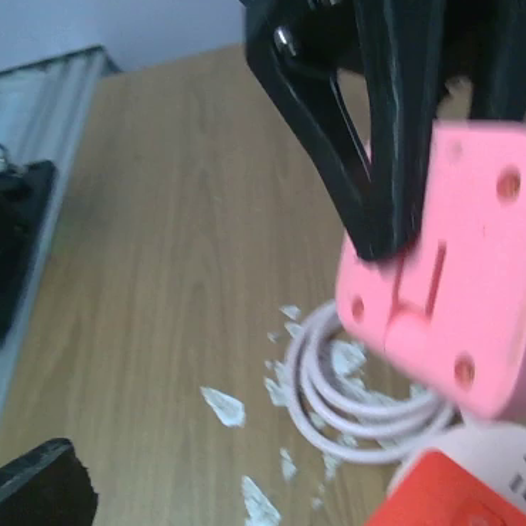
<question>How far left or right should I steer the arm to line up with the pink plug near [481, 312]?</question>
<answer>2.9cm to the right.</answer>
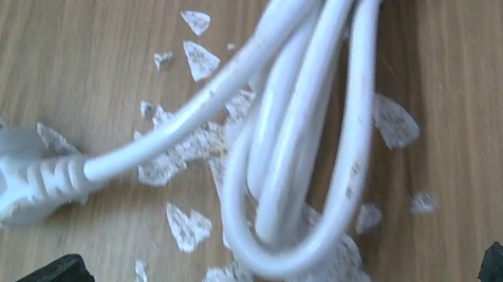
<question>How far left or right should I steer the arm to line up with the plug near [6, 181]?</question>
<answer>8.7cm to the left.</answer>
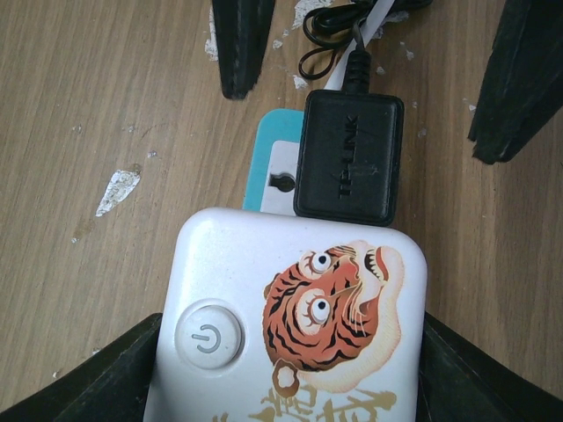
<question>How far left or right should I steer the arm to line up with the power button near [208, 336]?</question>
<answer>1.6cm to the left.</answer>
